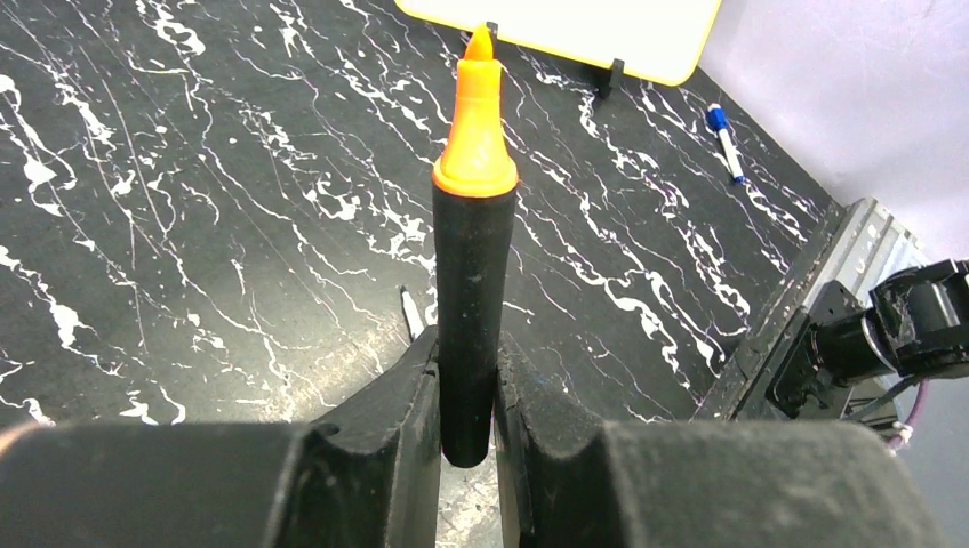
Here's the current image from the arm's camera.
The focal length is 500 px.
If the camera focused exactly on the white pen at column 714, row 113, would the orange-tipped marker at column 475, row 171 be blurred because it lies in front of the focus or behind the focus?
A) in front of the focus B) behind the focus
A) in front of the focus
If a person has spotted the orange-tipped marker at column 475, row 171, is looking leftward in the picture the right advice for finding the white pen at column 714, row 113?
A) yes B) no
B) no
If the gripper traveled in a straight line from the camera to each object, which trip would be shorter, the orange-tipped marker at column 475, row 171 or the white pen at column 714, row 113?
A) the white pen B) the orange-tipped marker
B) the orange-tipped marker
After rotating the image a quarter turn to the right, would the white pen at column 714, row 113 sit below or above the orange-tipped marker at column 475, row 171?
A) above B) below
B) below
